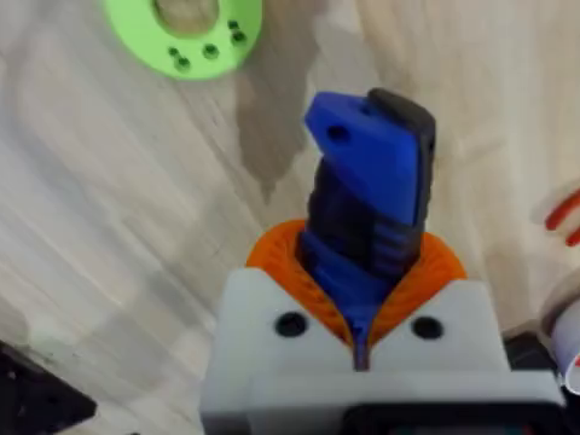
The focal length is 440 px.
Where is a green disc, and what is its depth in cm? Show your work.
Location: (193, 58)
Endpoints: (121, 39), (256, 39)
Apparent size = 256 − 121 = 135 px
True size ≈ 7.9 cm
Distance from the camera = focal length × true size ÷ apparent size = 440 × 7.9 ÷ 135 = 25.7 cm
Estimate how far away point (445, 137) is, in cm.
38.1
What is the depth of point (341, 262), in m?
0.170
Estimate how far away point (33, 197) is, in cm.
31.8
